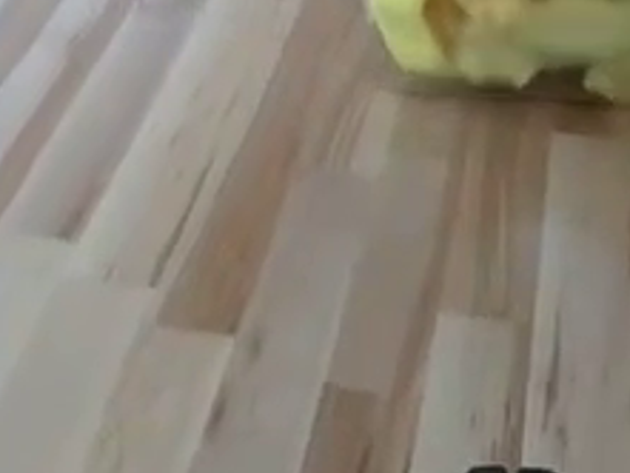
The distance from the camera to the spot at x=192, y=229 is 47.4 cm.
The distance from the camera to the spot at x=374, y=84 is 55.3 cm.
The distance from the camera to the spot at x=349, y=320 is 42.5 cm.
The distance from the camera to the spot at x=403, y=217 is 47.2 cm.
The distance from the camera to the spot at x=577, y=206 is 47.3 cm.
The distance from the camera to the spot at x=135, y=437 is 38.7 cm.
